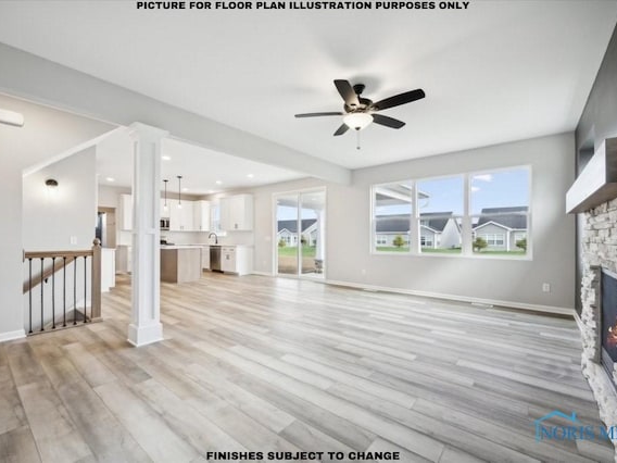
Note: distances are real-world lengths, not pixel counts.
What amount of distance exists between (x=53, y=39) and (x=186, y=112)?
1.38 metres

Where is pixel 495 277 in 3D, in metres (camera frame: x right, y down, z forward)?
(3.13, 0.77, 4.89)

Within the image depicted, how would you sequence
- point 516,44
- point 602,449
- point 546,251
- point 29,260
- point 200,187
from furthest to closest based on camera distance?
1. point 200,187
2. point 546,251
3. point 29,260
4. point 516,44
5. point 602,449

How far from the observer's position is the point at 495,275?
4889mm

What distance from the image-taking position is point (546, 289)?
177 inches

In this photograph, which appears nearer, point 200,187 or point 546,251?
point 546,251

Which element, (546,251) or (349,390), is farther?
(546,251)

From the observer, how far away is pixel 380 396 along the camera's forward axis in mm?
2115

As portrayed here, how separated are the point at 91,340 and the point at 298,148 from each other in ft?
13.0

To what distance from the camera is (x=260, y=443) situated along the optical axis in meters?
1.62

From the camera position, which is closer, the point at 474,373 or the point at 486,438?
the point at 486,438

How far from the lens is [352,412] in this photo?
192 centimetres

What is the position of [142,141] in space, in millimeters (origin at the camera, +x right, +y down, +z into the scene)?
(-1798, -971, 3081)

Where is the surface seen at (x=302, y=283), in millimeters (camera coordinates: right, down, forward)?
(-157, 1271, 7092)

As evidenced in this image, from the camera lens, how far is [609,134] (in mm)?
2466

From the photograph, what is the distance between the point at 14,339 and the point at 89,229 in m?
1.97

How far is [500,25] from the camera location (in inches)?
83.6

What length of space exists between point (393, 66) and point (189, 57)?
1793 millimetres

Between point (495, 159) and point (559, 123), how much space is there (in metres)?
1.00

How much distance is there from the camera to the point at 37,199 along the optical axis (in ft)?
13.6

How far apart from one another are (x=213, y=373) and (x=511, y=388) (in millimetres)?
2369

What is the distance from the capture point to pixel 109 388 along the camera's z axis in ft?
7.12

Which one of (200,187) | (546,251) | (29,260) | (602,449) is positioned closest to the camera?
(602,449)
